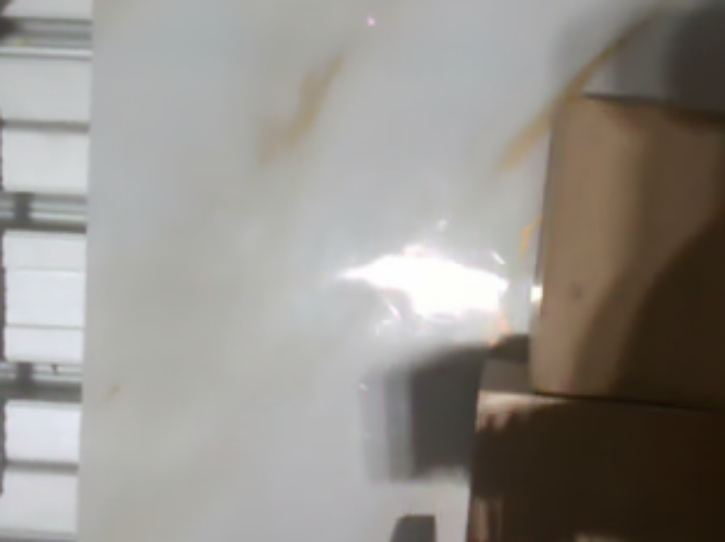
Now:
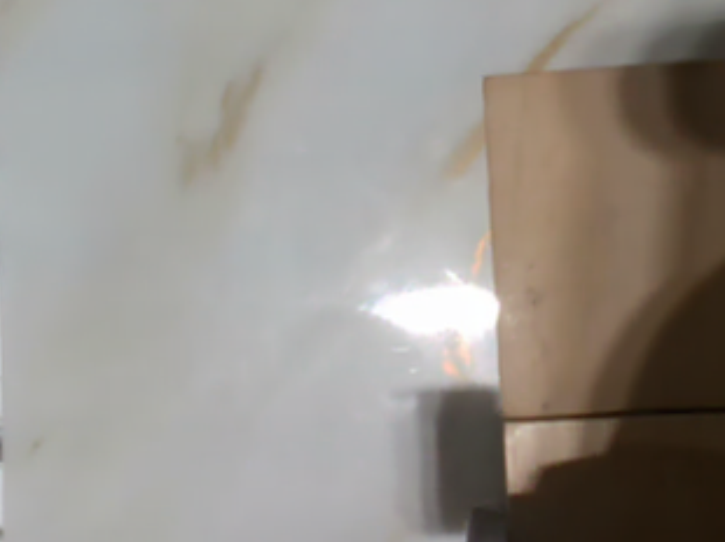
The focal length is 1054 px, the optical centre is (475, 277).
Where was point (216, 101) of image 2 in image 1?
[293, 90]
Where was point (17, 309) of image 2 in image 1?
[105, 267]
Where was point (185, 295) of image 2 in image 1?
[256, 263]
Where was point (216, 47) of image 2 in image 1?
[296, 42]
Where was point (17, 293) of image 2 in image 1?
[106, 252]
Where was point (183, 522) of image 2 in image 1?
[243, 465]
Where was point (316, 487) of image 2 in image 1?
[364, 440]
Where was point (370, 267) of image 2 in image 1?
[423, 247]
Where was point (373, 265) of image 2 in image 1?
[426, 245]
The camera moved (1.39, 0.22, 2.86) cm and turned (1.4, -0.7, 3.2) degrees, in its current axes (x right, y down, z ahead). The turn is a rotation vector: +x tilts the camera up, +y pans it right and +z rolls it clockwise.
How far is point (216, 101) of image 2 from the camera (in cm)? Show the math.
In image 1: (293, 90)
Lens distortion: small
Corrected for the turn = (293, 90) rotated by (-1.4, 0.7, -3.2) degrees = (298, 127)
Parallax in x = 298 − 216 = 82 px
Pixels from centre = 298 − 475 = -177 px
Depth = (focal length × move right − pixels from centre × move ahead) ÷ parallax = (1054 × 1.39 − (-177) × 2.86) ÷ 82 = (1465.06 − (-506.22)) ÷ 82 = 1971.28 ÷ 82 = 24.0 cm
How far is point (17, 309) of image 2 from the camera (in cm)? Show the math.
In image 1: (105, 267)
Lens distortion: small
Corrected for the turn = (105, 267) rotated by (-1.4, 0.7, -3.2) degrees = (120, 313)
Parallax in x = 120 − 17 = 103 px
Pixels from centre = 120 − 475 = -355 px
Depth = (focal length × move right − pixels from centre × move ahead) ÷ parallax = (1054 × 1.39 − (-355) × 2.86) ÷ 103 = (1465.06 − (-1015.3)) ÷ 103 = 2480.36 ÷ 103 = 24.1 cm
